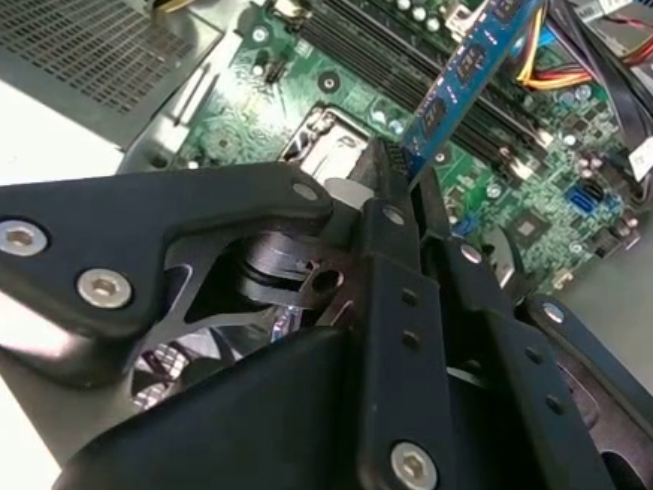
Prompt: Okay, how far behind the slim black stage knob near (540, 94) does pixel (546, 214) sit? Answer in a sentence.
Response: No slim black stage knob in view, so I can't say.

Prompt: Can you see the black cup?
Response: no

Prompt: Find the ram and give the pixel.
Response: (481, 53)

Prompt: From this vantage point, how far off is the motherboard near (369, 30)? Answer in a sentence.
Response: Along the camera's viewing axis, the motherboard near (369, 30) is 29.0 cm out.

